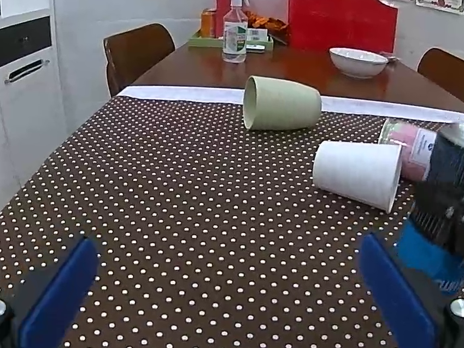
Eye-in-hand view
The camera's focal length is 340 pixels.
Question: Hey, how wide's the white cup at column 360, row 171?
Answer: 2.2 in.

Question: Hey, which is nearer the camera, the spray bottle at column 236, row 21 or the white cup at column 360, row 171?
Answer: The white cup.

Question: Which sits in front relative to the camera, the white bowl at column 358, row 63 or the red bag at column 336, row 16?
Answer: The white bowl.

